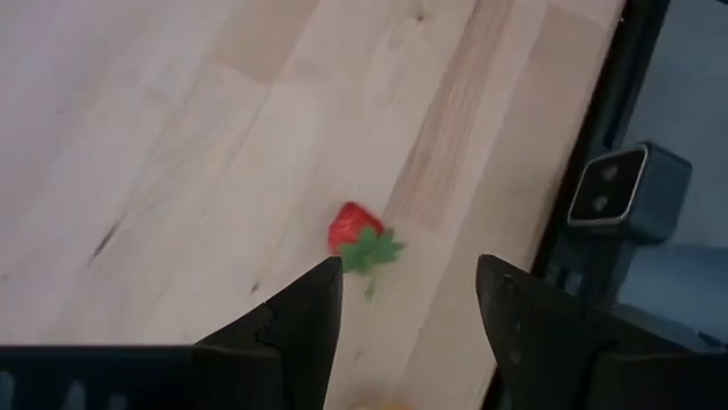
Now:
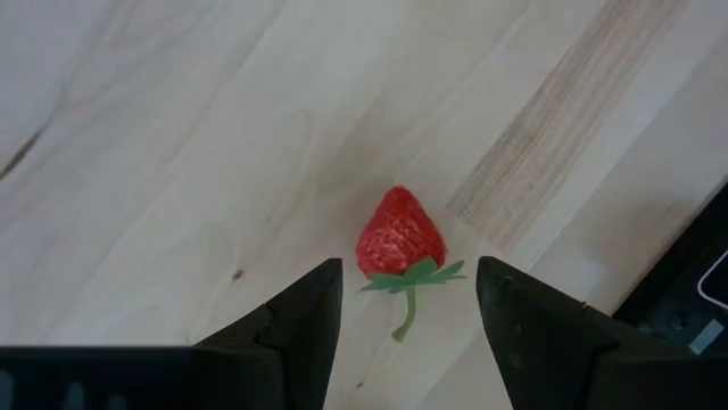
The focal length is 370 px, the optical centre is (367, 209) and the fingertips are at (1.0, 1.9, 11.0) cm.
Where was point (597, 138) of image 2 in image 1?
[469, 146]
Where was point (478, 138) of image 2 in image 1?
[392, 165]
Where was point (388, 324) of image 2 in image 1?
[362, 291]
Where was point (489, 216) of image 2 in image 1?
[416, 210]
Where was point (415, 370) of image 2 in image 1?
[389, 322]
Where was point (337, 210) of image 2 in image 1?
[313, 227]
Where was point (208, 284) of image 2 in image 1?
[235, 298]
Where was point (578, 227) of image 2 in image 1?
[479, 202]
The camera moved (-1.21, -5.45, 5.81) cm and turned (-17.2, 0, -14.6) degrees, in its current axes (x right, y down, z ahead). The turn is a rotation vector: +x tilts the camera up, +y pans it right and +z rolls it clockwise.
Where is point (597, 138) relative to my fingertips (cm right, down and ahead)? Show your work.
In image 1: (469, 146)
Lens distortion: small
With the camera's turn undone = (469, 146) rotated by (17.2, 0, 14.6) degrees = (507, 55)
Parallax in x = 507 - 597 = -90 px
Pixels from centre = 507 - 367 = 140 px
Depth = (focal length * move right - pixels from centre * move ahead) / parallax = (370 * (-1.21) - 140 * 5.81) / (-90) = (-447.7 - 813.4) / (-90) = -1261.1 / (-90) = 14.0 cm
Right of the camera = (x - centre x) * depth / focal length = (597 - 367) * 14.0 / 370 = 8.7 cm
Down from the camera = (y - centre y) * depth / focal length = (138 - 209) * 14.0 / 370 = -2.7 cm
From the fingertips = (right, down, depth) - fingertips = (8.7, -2.7, 14.0) - (1.0, 1.9, 11.0) = (7.7, -4.6, 3.0) cm
Would the fingertips close on that exact spot? no
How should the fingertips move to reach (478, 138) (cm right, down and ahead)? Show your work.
In image 1: (392, 165)
Lens distortion: small
With the camera's turn undone = (392, 165) rotated by (17.2, 0, 14.6) degrees = (420, 54)
Parallax in y = 54 - 138 = -84 px
Pixels from centre = 54 - 209 = -155 px
Depth = (focal length * move down - pixels from centre * move ahead) / parallax = (370 * (-5.45) - (-155) * 5.81) / (-84) = (-2016.5 - (-900.55)) / (-84) = -1115.95 / (-84) = 13.3 cm
Right of the camera = (x - centre x) * depth / focal length = (478 - 367) * 13.3 / 370 = 4.0 cm
Down from the camera = (y - centre y) * depth / focal length = (138 - 209) * 13.3 / 370 = -2.6 cm
From the fingertips = (right, down, depth) - fingertips = (4.0, -2.6, 13.3) - (1.0, 1.9, 11.0) = (3.0, -4.5, 2.3) cm
Would the fingertips close on that exact spot? no
